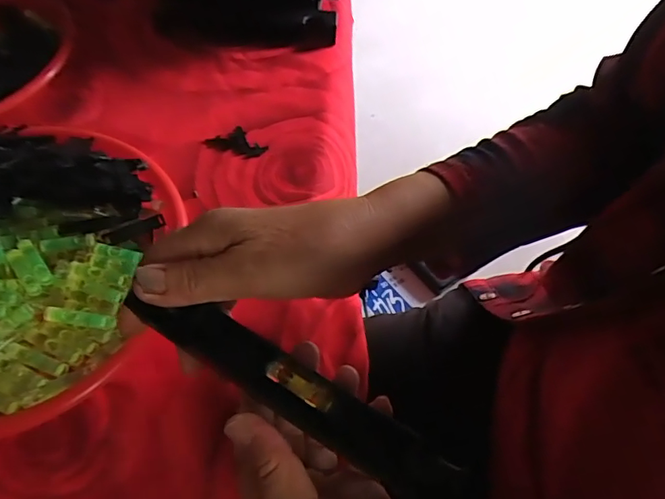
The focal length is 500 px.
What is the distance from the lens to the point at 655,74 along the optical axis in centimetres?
26.7

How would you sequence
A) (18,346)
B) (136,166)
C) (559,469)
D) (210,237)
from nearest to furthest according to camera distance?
(210,237) → (559,469) → (18,346) → (136,166)

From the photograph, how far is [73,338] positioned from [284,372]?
0.552 ft

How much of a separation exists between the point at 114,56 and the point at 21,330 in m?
0.330

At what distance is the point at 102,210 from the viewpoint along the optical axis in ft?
1.253

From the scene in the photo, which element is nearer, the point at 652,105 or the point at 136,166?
the point at 652,105

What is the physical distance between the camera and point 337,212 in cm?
26.4

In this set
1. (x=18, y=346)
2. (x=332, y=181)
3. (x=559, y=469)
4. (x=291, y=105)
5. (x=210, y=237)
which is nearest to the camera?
(x=210, y=237)

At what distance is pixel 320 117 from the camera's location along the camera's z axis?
504 mm

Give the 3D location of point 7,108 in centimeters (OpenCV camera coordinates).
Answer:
(-28.3, -12.3, 44.0)

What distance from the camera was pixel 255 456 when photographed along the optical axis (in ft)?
0.732

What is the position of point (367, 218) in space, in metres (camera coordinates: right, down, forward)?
(0.019, -0.016, 0.264)

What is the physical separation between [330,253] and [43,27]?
0.483 meters

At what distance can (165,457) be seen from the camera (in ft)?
1.032

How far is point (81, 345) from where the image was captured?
33.9 centimetres

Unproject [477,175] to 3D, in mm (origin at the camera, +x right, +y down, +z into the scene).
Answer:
(85, -43, 294)

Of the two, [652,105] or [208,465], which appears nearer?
[652,105]

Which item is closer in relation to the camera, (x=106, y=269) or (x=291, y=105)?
(x=106, y=269)

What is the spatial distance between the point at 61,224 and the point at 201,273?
0.193m

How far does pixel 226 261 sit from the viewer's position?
0.251 metres

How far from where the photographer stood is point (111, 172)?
394 millimetres

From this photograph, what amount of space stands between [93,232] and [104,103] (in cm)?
17.7

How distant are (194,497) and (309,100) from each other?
37.3 cm
